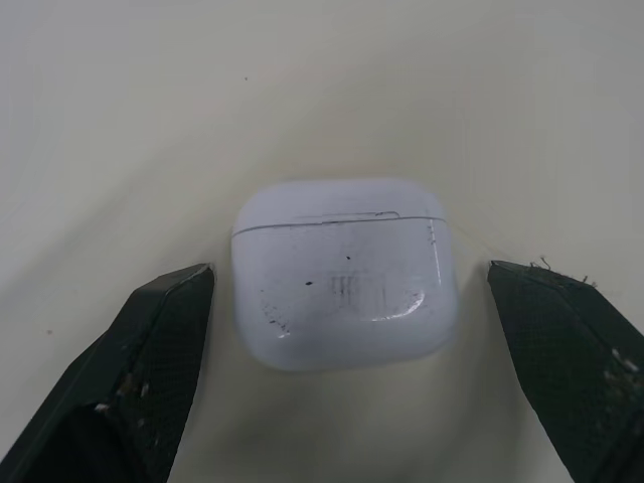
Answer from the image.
Are the camera and the surface at (352, 387) more than 0.2 m apart? Write 1 for yes and 0 for no.
0
does the surface at (486, 297) exceed 0.05 m in distance from the camera
Write 1 for yes and 0 for no.
1
Distance from the surface at (486, 297) to the surface at (437, 440)?
0.036 m.
